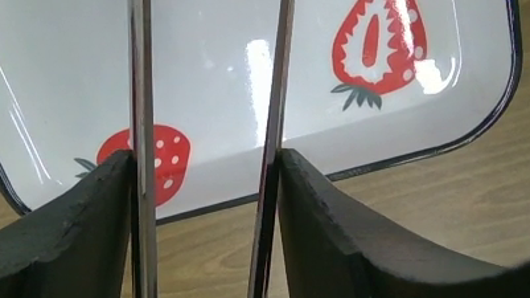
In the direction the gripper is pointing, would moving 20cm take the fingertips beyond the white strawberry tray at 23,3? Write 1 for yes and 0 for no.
1

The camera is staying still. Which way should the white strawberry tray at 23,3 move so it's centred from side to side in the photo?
Right

